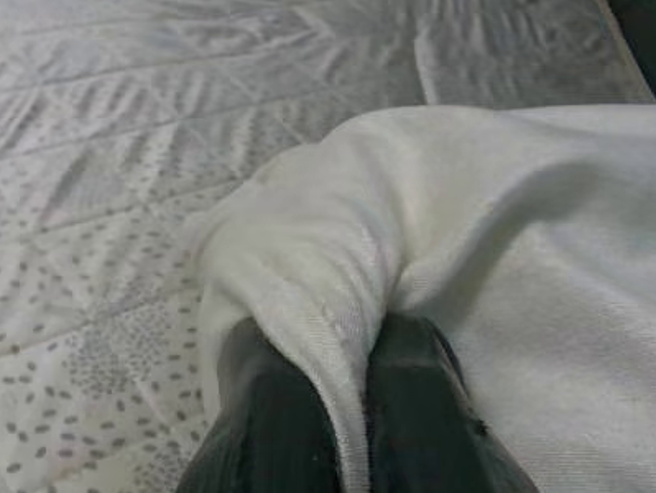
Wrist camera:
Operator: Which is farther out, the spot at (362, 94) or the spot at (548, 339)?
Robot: the spot at (362, 94)
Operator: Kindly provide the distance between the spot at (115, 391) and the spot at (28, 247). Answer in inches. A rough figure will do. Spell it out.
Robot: six inches
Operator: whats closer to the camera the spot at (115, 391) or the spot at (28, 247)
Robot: the spot at (115, 391)
